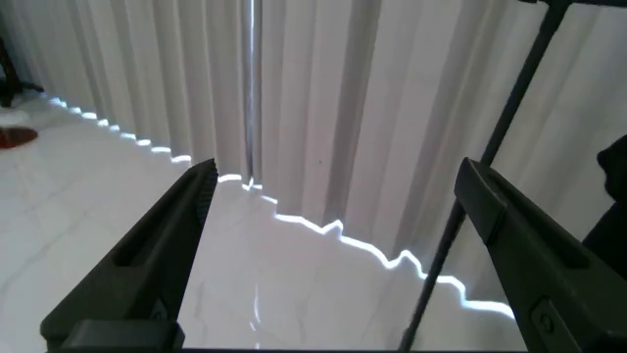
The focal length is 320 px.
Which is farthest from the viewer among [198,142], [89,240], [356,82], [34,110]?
[34,110]

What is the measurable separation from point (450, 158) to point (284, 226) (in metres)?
0.831

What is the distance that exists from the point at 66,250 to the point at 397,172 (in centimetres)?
144.9

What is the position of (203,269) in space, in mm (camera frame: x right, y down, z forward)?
(-454, 389, 1353)

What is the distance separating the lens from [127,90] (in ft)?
6.370

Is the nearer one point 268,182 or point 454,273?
point 454,273

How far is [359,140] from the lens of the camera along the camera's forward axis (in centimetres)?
127.0

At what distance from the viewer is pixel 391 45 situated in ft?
3.410

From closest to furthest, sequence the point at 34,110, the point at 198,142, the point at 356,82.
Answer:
the point at 356,82
the point at 198,142
the point at 34,110

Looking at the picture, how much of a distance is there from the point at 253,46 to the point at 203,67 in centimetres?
35.7

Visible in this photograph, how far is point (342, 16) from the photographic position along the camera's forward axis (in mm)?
1058

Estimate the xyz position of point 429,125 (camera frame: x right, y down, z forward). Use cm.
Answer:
(41.9, -18.5, 110.9)

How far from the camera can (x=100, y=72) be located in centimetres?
201.3

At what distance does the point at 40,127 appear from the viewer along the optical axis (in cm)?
219.7

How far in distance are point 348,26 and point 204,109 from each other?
1000mm

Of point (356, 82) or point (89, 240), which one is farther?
point (89, 240)

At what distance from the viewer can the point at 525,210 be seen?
16.4 centimetres

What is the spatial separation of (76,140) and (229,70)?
4.269ft

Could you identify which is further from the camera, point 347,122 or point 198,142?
point 198,142

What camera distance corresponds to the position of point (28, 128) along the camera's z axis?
2136mm

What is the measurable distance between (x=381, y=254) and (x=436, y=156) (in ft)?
1.712

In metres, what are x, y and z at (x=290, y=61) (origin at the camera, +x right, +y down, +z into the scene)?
(-0.076, -0.456, 1.244)

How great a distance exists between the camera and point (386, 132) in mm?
1200
